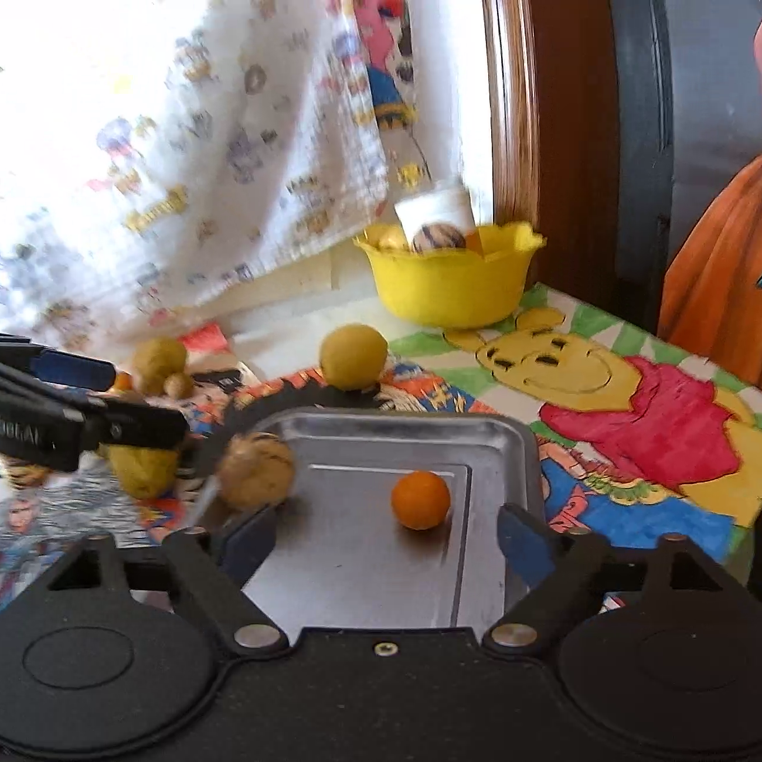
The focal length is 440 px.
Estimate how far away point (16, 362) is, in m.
0.166
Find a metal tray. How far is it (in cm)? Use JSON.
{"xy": [499, 436], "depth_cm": 29.5}
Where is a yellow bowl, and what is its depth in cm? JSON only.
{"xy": [449, 289], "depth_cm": 41.7}
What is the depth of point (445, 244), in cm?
38.1
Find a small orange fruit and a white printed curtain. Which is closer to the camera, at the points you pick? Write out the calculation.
Small orange fruit: at (420, 500), depth ≈ 22.8 cm
White printed curtain: at (147, 175), depth ≈ 33.5 cm
Depths: 22.8 < 33.5
Closer: small orange fruit
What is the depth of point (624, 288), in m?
0.649
